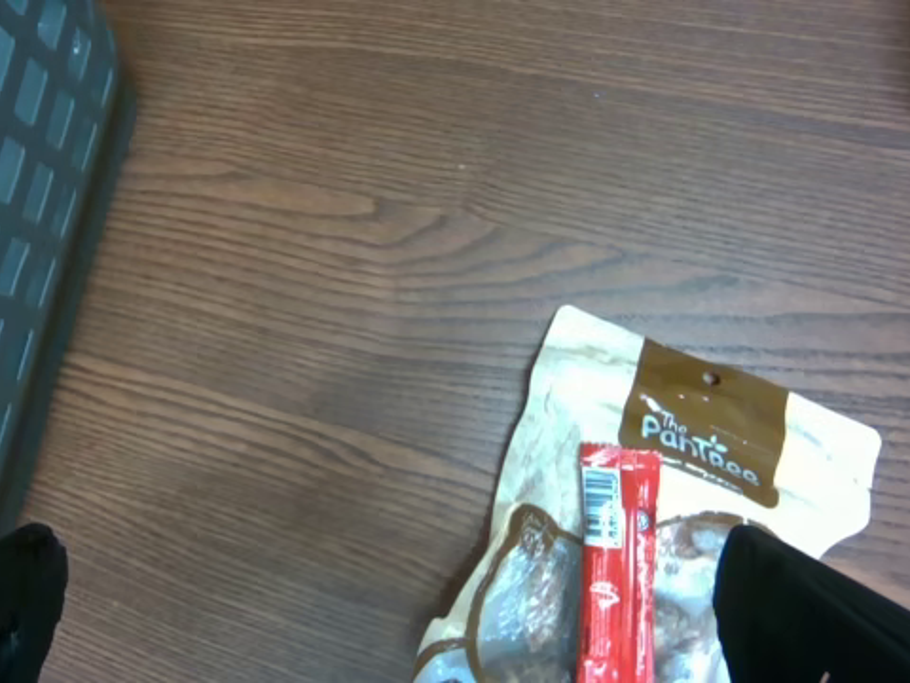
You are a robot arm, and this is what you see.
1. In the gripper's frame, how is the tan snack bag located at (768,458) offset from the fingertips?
Right 6.7 inches, down 3.6 inches and forward 5.9 inches.
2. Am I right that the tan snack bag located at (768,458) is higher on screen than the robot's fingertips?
Yes.
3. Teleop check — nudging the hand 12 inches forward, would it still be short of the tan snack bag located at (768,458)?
No.
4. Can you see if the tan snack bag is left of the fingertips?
No.
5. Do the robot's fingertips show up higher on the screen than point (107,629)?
Yes.
